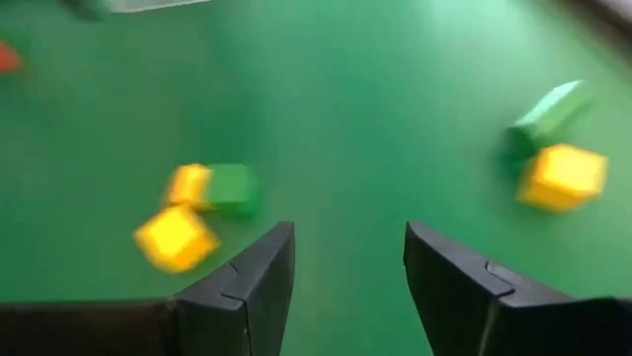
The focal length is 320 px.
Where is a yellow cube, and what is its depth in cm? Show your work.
Location: (565, 179)
Edge pixels: (554, 211), (574, 147)
Apparent size = √((574 - 554)² + (211 - 147)²) = 67 px
Real size ≈ 4.4 cm
Depth = focal length · real size / apparent size = 320 · 4.4 / 67 = 21.0 cm
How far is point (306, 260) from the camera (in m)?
0.228
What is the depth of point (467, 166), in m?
0.251
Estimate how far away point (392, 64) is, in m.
0.308
